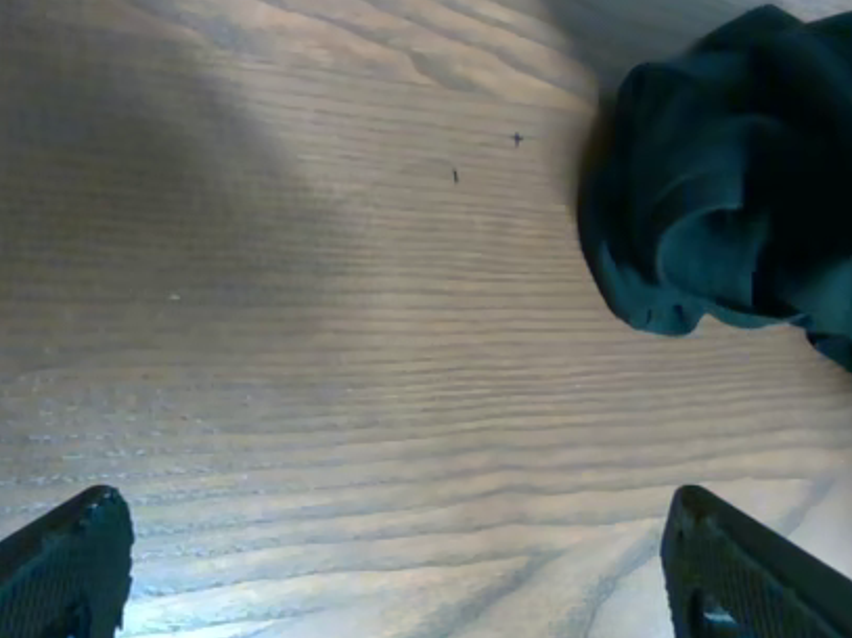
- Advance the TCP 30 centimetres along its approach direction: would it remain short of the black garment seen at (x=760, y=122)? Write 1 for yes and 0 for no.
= 0
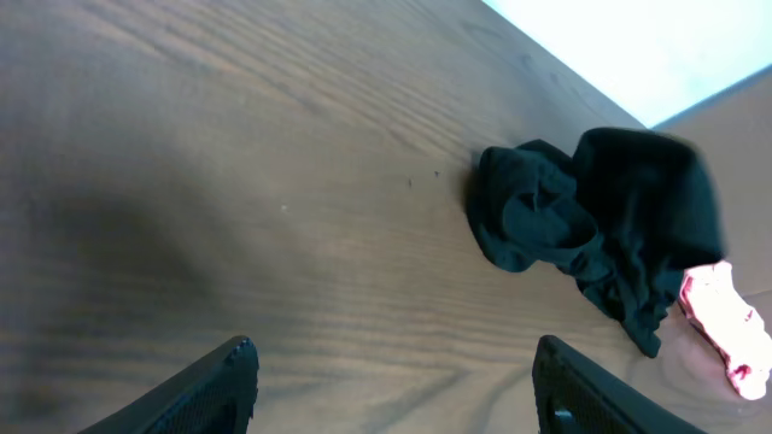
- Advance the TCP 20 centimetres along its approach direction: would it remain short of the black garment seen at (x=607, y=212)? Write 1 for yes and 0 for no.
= 1
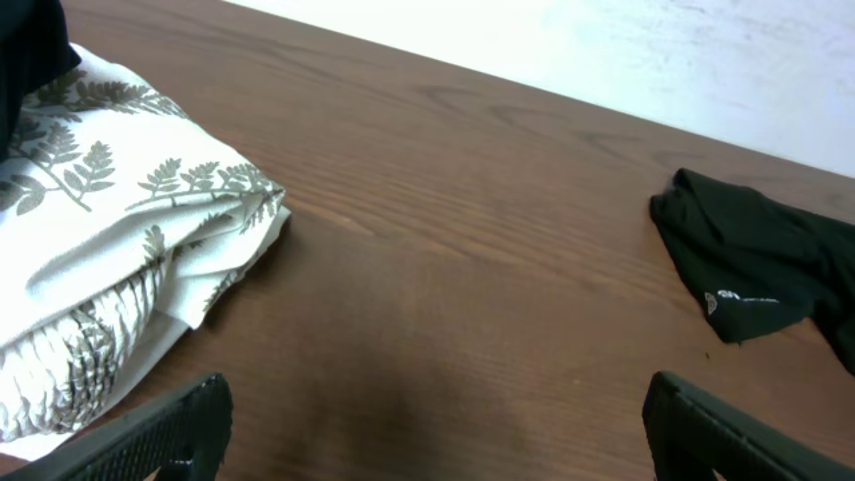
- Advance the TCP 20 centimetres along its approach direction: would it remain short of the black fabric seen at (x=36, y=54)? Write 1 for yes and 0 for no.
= 0
